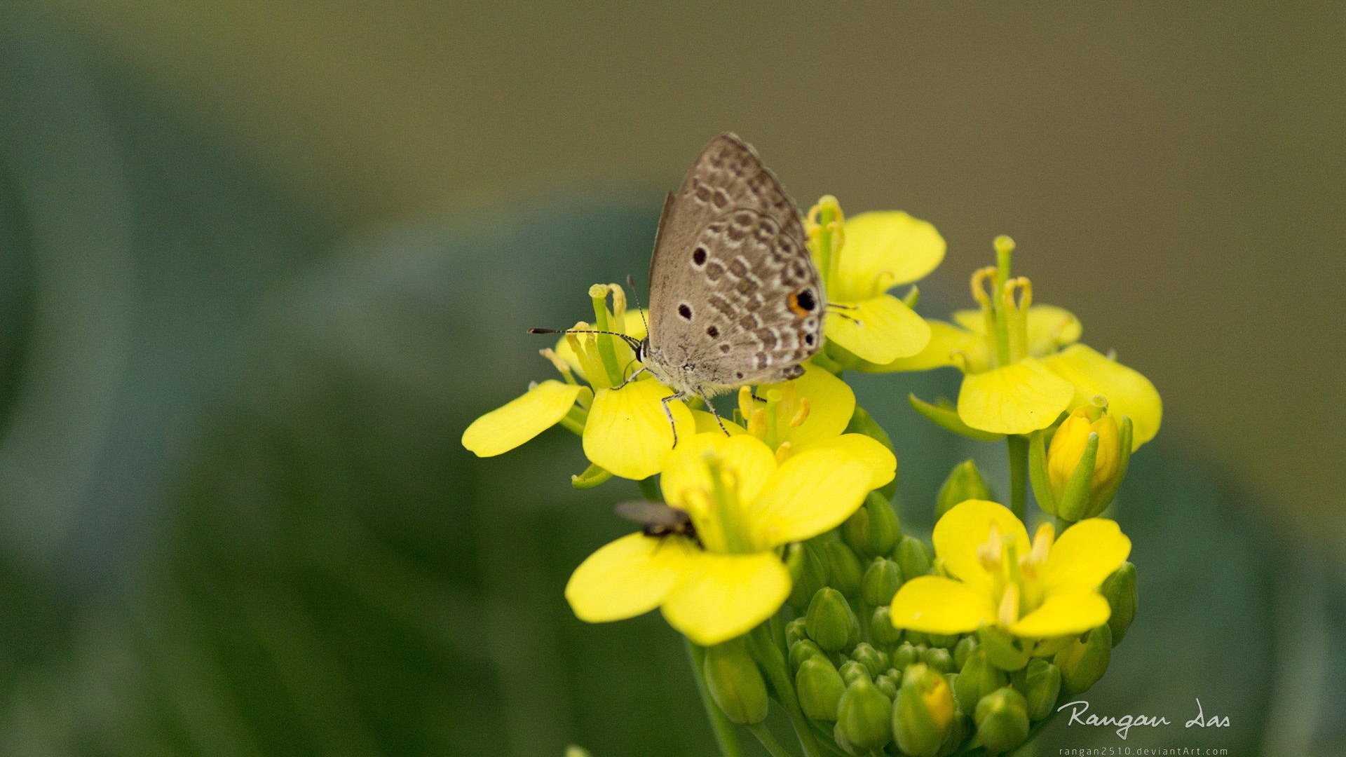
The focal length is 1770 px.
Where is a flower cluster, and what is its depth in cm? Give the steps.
Pixel: (835, 526)
Opposite edges: (463, 439), (1126, 552)
Apparent size = √((1126 - 463)² + (552 - 439)²) = 673 px
Physical size ≈ 3.8 cm
Depth = focal length · physical size / apparent size = 1770 · 3.8 / 673 = 10.0 cm
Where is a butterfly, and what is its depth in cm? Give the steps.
Pixel: (728, 282)
Opposite edges: (721, 427), (742, 141)
Apparent size = √((742 - 721)² + (427 - 141)²) = 287 px
Physical size ≈ 1.6 cm
Depth = focal length · physical size / apparent size = 1770 · 1.6 / 287 = 9.9 cm
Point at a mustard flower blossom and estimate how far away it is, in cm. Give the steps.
Pixel: (724, 535)
Opposite edges: (587, 621), (848, 457)
Apparent size = √((848 - 587)² + (621 - 457)²) = 308 px
Physical size ≈ 1.6 cm
Depth = focal length · physical size / apparent size = 1770 · 1.6 / 308 = 9.2 cm
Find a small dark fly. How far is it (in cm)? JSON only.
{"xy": [658, 519], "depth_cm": 9.2}
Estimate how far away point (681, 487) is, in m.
0.094
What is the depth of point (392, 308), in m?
0.137
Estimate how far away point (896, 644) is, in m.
0.102
